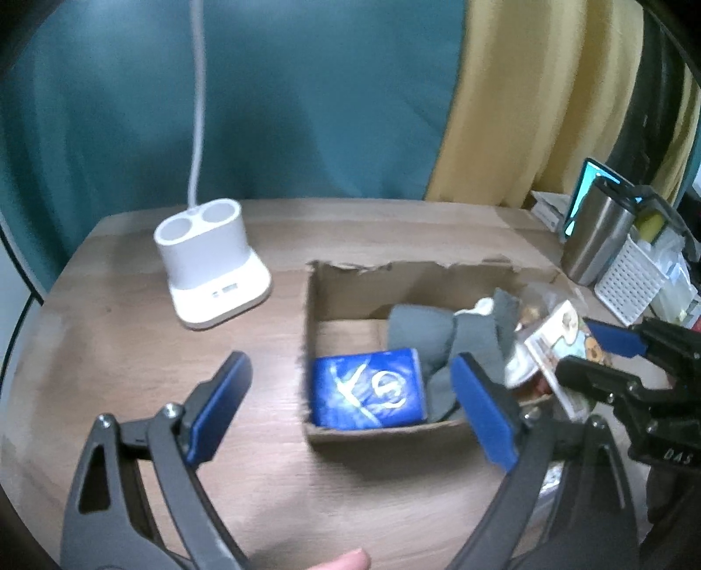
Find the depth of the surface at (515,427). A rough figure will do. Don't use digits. Sixty millimetres
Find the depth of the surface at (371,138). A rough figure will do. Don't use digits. Three hundred thirty-three millimetres
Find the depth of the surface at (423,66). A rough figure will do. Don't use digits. Two hundred fifty-two millimetres
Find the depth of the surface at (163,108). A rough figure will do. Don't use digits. Two hundred thirty-six millimetres
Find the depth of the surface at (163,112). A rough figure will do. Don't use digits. Two hundred forty millimetres
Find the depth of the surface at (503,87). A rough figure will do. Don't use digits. Two hundred fifty-seven millimetres
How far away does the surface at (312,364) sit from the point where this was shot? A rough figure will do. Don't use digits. One hundred seventy-six millimetres
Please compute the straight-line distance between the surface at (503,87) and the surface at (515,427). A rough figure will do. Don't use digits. Four hundred twelve millimetres
